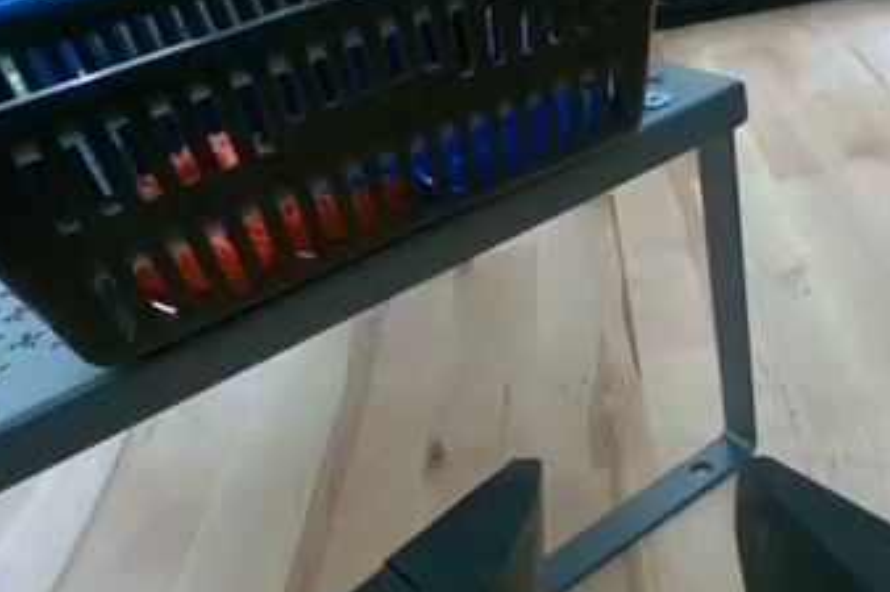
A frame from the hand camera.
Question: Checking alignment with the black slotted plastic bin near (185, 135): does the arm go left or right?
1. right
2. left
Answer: 2

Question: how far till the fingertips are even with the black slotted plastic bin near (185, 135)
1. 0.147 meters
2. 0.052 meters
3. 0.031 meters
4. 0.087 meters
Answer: 2

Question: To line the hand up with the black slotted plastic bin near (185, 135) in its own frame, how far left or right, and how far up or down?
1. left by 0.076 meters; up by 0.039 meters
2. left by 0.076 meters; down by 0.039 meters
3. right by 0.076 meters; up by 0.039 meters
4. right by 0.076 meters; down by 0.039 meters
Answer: 1

